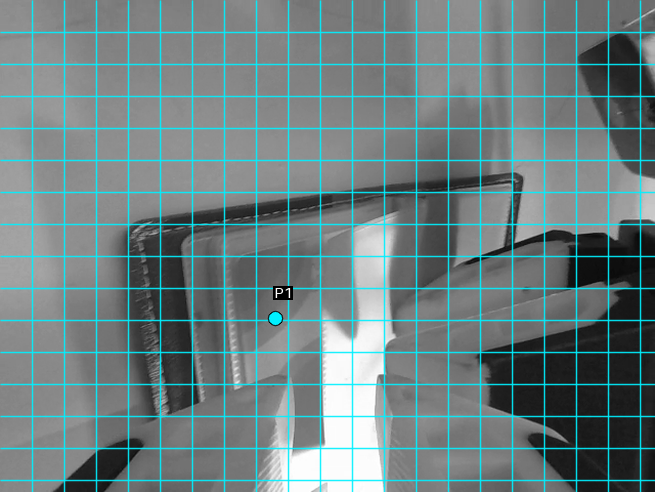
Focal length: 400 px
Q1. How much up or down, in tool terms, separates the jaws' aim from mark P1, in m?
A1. Up 0.007 m.

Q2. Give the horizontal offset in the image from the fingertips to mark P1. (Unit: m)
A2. Left 0.016 m.

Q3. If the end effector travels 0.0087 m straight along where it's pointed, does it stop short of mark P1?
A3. Yep.

